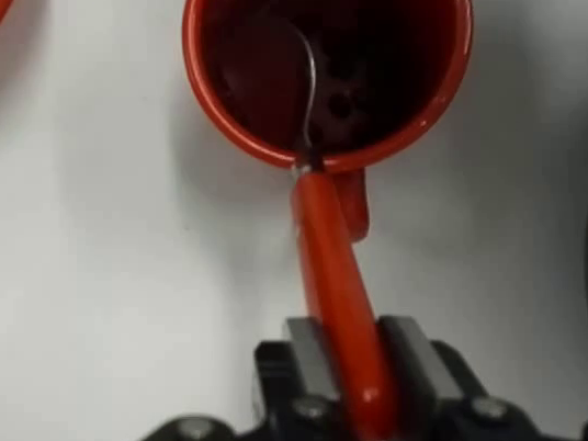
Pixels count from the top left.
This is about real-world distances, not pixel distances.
> Between pixel (376, 179) and pixel (290, 102), what's the distance? Tell me briefly.
Going straight from pixel (376, 179) to pixel (290, 102) covers 0.05m.
> the depth at pixel (290, 102)? Tell me briefly.
The range from the camera to pixel (290, 102) is 0.32m.
> What's the distance from my viewpoint to pixel (119, 292)? Tell me briefly.
Looking through the camera, pixel (119, 292) is about 0.35m away.
> Would pixel (134, 225) be farther from the viewpoint than pixel (396, 404)? Return a boolean.
True
> Is pixel (376, 179) at less than 0.24m from the camera? Return a boolean.
False
> I'm checking: pixel (343, 273) further than 0.075m from the camera? Return a boolean.
True
> is pixel (233, 30) closer than 0.1m to the camera
Return a boolean.
False
